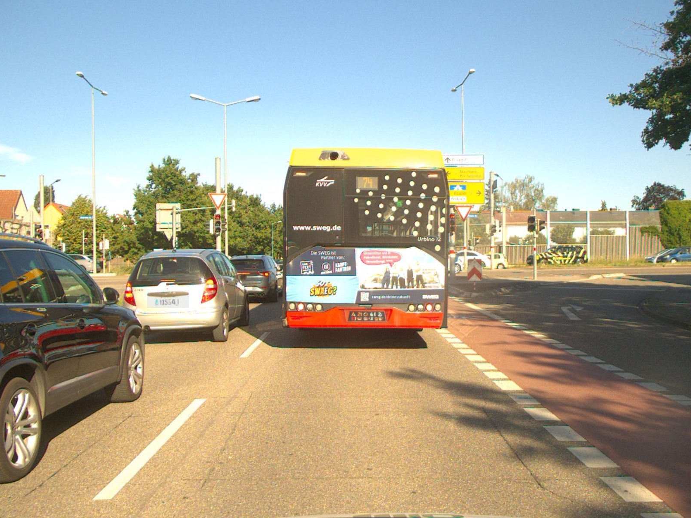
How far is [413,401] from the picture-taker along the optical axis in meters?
7.31

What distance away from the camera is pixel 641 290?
85.5 ft

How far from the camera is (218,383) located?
27.4 ft

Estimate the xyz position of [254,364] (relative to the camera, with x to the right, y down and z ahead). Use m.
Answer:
(-1.25, 1.38, 9.65)

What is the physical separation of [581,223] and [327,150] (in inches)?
2361

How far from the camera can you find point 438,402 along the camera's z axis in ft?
23.6

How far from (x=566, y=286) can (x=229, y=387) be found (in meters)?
22.9

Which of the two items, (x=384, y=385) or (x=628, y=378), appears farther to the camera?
(x=628, y=378)

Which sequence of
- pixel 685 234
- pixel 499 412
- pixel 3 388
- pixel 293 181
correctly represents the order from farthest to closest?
pixel 685 234
pixel 293 181
pixel 499 412
pixel 3 388

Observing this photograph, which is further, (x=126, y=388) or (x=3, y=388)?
(x=126, y=388)

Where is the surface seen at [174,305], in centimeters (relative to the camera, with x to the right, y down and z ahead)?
(-288, 75, 1186)

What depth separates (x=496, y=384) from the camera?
8.13m

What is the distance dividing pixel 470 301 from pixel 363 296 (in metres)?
12.1

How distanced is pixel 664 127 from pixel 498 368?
9.26m

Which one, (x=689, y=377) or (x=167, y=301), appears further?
(x=167, y=301)

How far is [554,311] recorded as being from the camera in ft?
60.4

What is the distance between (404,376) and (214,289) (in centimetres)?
442

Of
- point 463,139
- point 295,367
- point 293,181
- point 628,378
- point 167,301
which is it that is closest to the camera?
point 628,378

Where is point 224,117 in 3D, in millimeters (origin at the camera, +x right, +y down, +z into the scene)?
(-5908, -6601, 34361)

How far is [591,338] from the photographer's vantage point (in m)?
12.8

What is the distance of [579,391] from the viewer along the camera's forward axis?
7774mm

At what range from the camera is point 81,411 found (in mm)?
7099

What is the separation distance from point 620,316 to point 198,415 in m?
13.3
